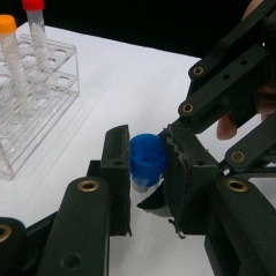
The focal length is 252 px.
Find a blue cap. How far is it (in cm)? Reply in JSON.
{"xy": [147, 158], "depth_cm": 9.8}
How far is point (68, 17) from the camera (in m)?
1.064
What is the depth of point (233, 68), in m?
0.124
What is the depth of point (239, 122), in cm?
15.3
